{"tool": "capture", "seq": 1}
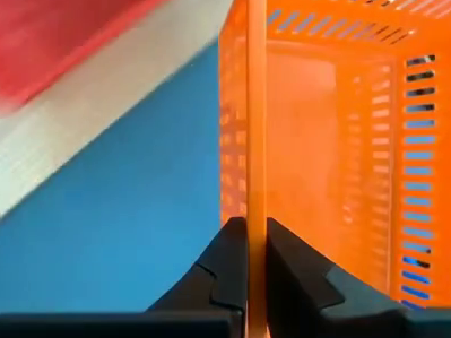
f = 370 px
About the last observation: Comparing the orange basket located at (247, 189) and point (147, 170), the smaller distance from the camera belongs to the orange basket located at (247, 189).
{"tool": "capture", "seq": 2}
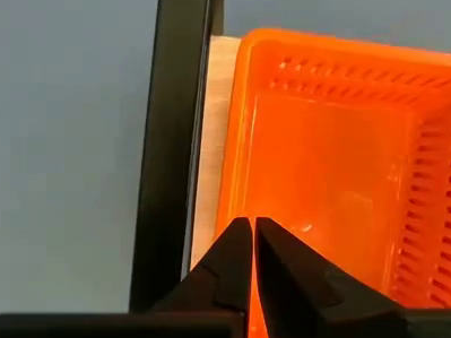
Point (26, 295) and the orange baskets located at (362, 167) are 25cm apart.
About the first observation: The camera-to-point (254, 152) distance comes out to 9cm.
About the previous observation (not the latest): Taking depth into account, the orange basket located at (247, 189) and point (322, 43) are 12cm apart.
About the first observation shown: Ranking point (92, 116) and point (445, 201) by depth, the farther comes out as point (92, 116).
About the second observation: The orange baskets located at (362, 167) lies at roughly 22cm from the camera.
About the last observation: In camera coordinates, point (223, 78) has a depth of 17cm.
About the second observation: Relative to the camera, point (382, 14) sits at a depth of 26cm.
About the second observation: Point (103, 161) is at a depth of 26cm.
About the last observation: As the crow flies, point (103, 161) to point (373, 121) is 18cm.
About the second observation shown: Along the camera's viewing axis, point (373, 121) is 22cm out.
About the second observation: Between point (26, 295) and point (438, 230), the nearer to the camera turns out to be point (438, 230).
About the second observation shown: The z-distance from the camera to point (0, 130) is 26cm.
